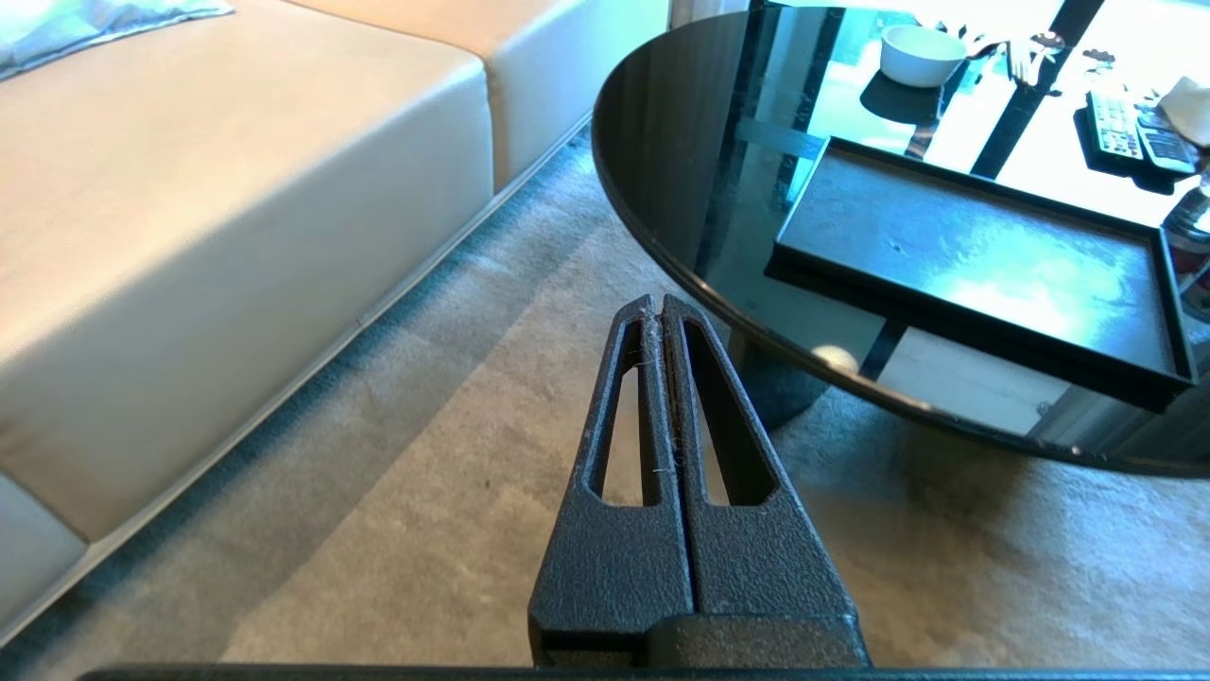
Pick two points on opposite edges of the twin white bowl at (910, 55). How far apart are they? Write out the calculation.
Physical size ≈ 10.6 cm
Opposite edges: (881, 51), (959, 62)
Size in the image = √((959 - 881)² + (62 - 51)²) = 79 px
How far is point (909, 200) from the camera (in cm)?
68.0
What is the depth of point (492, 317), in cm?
116.5
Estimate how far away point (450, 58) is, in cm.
94.5
